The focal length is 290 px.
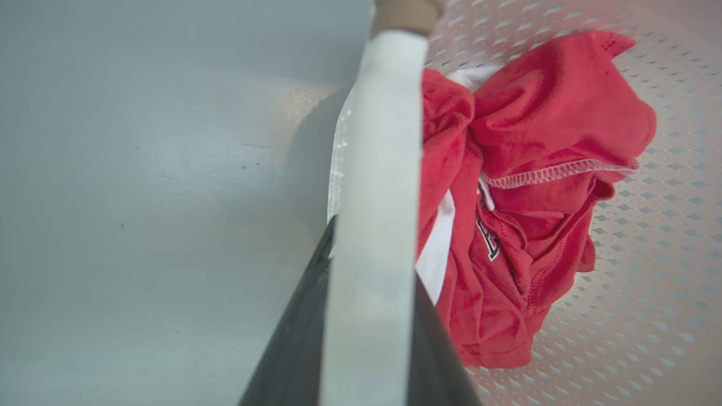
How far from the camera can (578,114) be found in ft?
0.456

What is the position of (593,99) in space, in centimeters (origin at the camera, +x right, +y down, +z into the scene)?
(11.3, -5.1, 14.0)

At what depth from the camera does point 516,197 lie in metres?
0.164

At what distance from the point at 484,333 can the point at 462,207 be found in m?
0.082

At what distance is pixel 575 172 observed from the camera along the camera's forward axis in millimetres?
149

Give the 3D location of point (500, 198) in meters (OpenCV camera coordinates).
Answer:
(0.080, -0.003, 0.168)

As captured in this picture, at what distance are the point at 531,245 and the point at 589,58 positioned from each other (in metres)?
0.102

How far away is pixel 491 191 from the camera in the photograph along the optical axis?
0.170 metres

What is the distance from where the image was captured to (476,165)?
0.520ft

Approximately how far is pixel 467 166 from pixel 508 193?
31mm

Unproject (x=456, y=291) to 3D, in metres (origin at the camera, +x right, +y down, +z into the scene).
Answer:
(0.056, 0.052, 0.168)

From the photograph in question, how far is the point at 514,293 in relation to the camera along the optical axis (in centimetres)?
17.0

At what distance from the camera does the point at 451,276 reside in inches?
6.33

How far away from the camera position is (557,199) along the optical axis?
15.6cm

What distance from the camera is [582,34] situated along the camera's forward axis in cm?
14.5

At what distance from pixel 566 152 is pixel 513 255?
0.062 metres

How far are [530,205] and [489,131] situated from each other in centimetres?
5.0

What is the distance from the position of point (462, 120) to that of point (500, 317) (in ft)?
0.391
